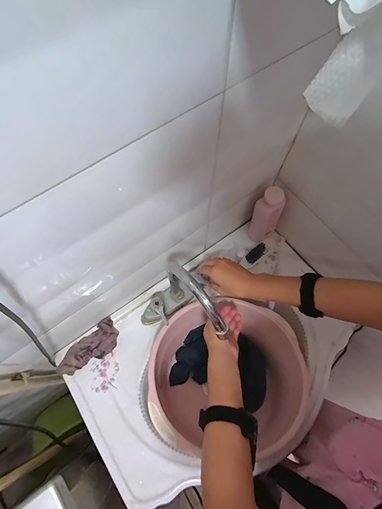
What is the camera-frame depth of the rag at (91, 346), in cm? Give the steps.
Edges: (61, 374), (116, 328)
Real span across the line of sight ≈ 15.8 cm
Span in the image = √((116 - 61)² + (374 - 328)²) = 72 px
Focal length ≈ 280 px
Depth = focal length × real span / span in the image = 280 × 15.8 / 72 = 61.4 cm
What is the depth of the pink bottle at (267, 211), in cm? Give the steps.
Edges: (277, 186), (254, 242)
Real span across the line of sight ≈ 14.1 cm
Span in the image = √((277 - 254)² + (242 - 186)²) = 61 px
Depth = focal length × real span / span in the image = 280 × 14.1 / 61 = 64.7 cm
